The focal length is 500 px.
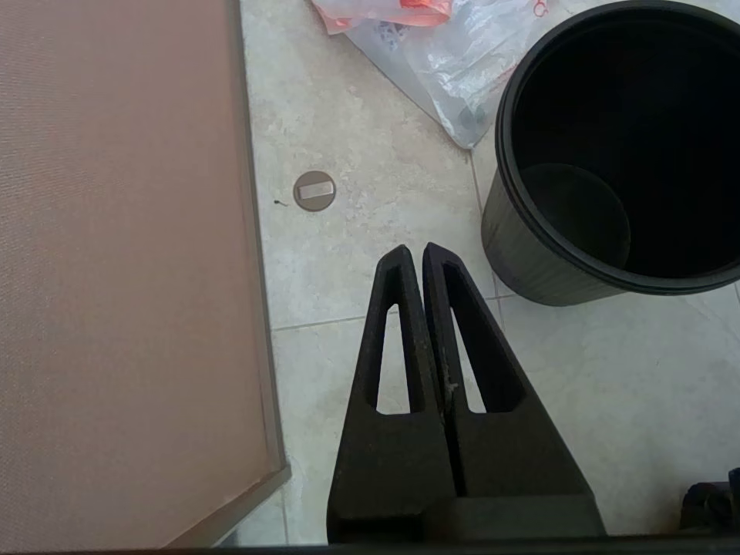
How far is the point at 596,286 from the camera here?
40.9cm

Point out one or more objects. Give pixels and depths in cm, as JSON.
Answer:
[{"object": "full trash bag", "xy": [439, 85], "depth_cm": 68.8}, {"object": "bin", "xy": [654, 146], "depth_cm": 56.1}]

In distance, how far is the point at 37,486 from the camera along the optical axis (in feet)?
0.808

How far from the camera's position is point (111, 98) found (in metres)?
0.363

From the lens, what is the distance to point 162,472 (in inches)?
13.84

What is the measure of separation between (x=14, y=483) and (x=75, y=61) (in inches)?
10.44

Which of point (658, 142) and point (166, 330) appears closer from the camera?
point (166, 330)

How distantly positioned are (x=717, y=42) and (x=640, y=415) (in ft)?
1.380

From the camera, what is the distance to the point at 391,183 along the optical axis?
70.9 centimetres

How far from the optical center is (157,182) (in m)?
0.407

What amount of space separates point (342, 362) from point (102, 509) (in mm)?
381

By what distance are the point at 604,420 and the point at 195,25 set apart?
677 millimetres

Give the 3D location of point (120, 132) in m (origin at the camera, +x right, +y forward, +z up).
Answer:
(-0.182, 0.366, 0.106)

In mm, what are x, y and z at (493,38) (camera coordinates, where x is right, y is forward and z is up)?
(165, 667, 319)

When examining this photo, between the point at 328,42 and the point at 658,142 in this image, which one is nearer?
the point at 658,142

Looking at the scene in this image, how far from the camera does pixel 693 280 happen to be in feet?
1.166

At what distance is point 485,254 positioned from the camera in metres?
0.671

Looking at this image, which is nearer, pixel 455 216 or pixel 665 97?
pixel 665 97
